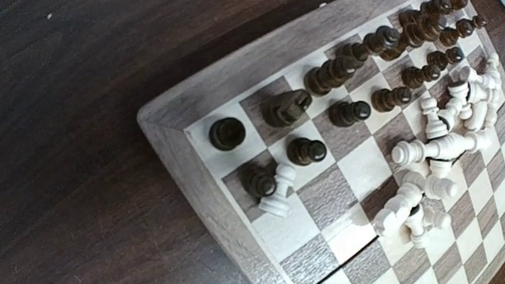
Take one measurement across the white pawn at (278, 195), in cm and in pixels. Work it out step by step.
Actual size ≈ 2.9 cm
Edge pixels: (272, 213), (289, 165)
Size in the image = √((289 − 272)² + (213 − 165)²) = 51 px
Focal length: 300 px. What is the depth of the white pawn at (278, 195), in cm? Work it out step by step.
Depth = focal length × actual size / size in the image = 300 × 2.9 / 51 = 17.1 cm
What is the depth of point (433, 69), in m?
0.16
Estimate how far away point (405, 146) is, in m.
0.17
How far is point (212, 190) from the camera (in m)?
0.16
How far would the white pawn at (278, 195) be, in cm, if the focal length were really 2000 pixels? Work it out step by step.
Depth = focal length × actual size / size in the image = 2000 × 2.9 / 51 = 113.7 cm
